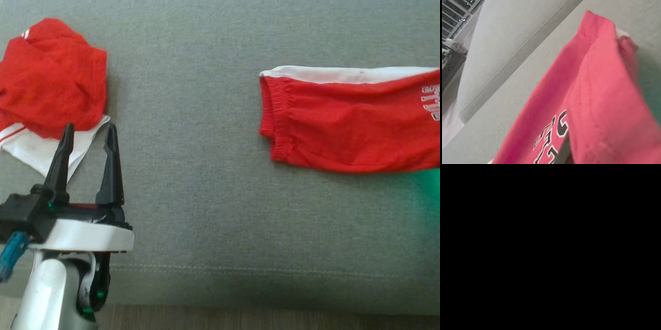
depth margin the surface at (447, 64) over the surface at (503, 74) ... 2.049 metres
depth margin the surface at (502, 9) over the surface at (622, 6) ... 0.560 metres
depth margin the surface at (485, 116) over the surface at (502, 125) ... 0.068 metres
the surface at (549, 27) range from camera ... 0.476 metres
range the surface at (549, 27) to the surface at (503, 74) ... 0.163 metres
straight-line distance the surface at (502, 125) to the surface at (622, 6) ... 0.201 metres
